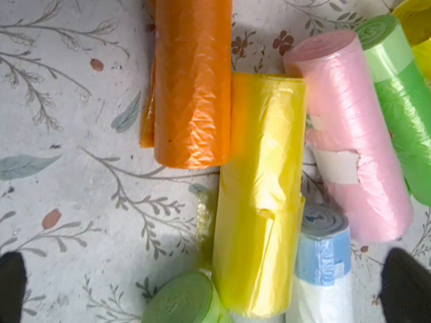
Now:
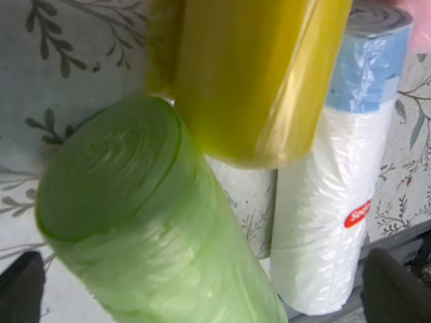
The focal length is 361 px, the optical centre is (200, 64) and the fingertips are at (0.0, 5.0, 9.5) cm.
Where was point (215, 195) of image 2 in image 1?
out of view
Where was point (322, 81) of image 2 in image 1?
[285, 268]
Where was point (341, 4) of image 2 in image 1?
[289, 228]
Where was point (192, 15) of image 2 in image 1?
[218, 229]
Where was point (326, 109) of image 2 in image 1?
[302, 282]
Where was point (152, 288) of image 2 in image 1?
out of view
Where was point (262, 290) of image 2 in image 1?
out of view
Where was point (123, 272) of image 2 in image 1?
out of view
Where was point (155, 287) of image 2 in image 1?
out of view
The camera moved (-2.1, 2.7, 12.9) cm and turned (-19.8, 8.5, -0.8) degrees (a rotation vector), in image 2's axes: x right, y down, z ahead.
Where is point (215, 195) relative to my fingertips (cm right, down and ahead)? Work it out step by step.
Match in image 1: out of view, so can't triangulate
Depth ≈ 11.1 cm
Right of the camera ≈ 0.5 cm
Down from the camera ≈ 3.8 cm
Offset = (right, down, depth) − fingertips = (0.5, 3.8, 11.1) − (0.0, 5.0, 9.5) = (0.5, -1.2, 1.6) cm
Between the fingers? no
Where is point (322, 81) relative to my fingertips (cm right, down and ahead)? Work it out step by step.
Match in image 1: (285, 268)
Lens distortion: small
With the camera's turn undone = (285, 268) rotated by (19.8, -8.5, 0.8) degrees = (221, 124)
Shift in x = 221 − 322 = -101 px
Pixels from centre = 221 − 200 = 21 px
Depth = (focal length × move right − pixels from centre × move ahead) / shift = (361 × (-2.1) − 21 × 12.9) / (-101) = (-758.1 − 270.9) / (-101) = -1029 / (-101) = 10.2 cm
Right of the camera = (x − centre x) × depth / focal length = (322 − 200) × 10.2 / 361 = 3.4 cm
Down from the camera = (y − centre y) × depth / focal length = (81 − 64) × 10.2 / 361 = 0.5 cm
Offset = (right, down, depth) − fingertips = (3.4, 0.5, 10.2) − (0.0, 5.0, 9.5) = (3.4, -4.5, 0.7) cm
Between the fingers? no
